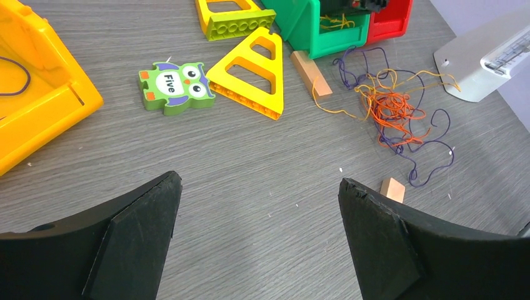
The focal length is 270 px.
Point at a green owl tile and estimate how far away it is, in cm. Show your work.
Pixel: (174, 84)
Edges: (143, 93), (207, 79)
Size in pixels = sqrt((207 - 143)^2 + (93 - 79)^2) = 66 px
Actual size ≈ 6.7 cm
Depth = focal length * actual size / size in pixels = 270 * 6.7 / 66 = 27.4 cm
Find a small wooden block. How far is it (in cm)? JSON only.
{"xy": [304, 64], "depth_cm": 36.8}
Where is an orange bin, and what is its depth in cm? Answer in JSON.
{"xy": [59, 99], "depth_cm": 20.4}
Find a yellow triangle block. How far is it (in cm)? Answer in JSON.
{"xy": [265, 102], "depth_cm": 31.1}
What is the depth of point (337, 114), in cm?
37.0
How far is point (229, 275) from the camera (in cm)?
23.6
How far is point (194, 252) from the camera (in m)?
0.234
